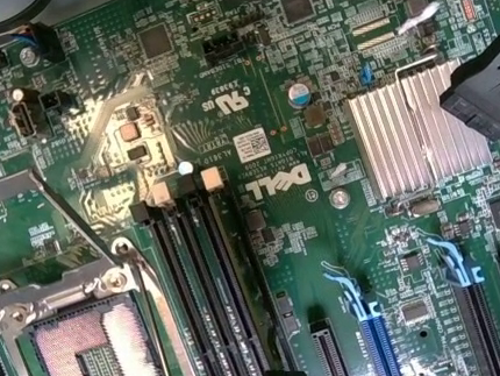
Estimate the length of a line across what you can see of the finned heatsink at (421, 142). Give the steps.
Real size: about 4.4 cm
Endpoints: (398, 76), (437, 184)
Size in the image = sqrt((437 - 398)^2 + (184 - 76)^2) = 115 px
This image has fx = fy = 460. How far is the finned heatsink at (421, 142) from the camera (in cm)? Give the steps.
Depth = focal length * real size / size in the image = 460 * 4.4 / 115 = 17.6 cm
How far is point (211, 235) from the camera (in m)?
0.190
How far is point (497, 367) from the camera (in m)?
0.187
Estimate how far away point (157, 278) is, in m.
0.196
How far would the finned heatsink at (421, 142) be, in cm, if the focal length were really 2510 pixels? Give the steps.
Depth = focal length * real size / size in the image = 2510 * 4.4 / 115 = 96.0 cm
